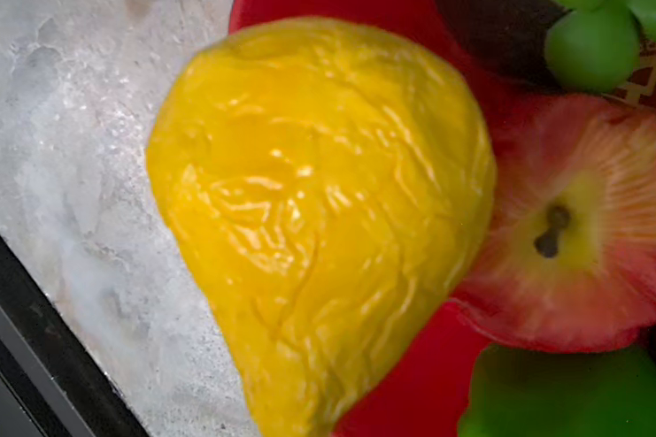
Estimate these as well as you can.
The wrinkly yellow fruit at (x=321, y=164) is approximately 45 mm in width.
Looking through the camera, the wrinkly yellow fruit at (x=321, y=164) is about 79 mm away.
